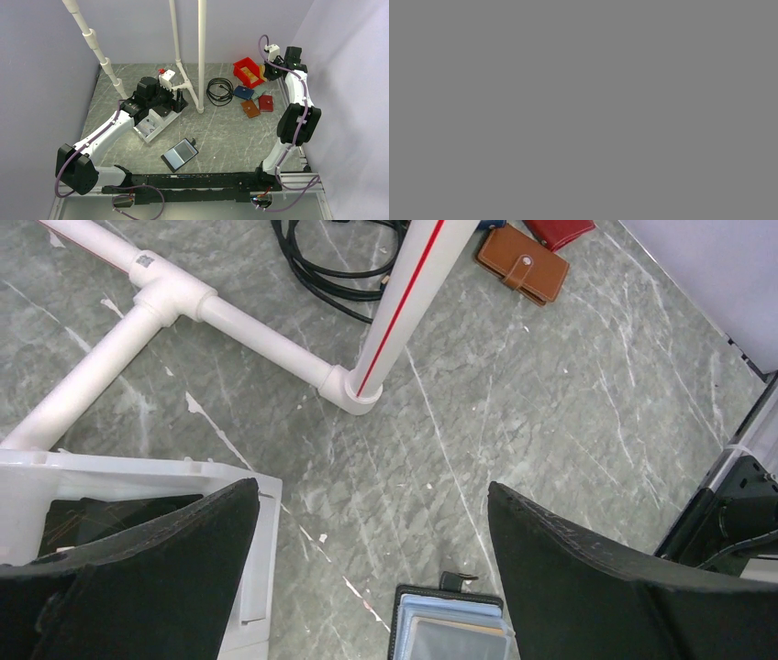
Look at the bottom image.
From the fingertips, how far forward (along the gripper axis) is the white tray at (138, 469), in centimetres? 6.4 cm.
In which lateral direction, left or right, does the white tray at (138, 469) sit relative to the gripper? Left.
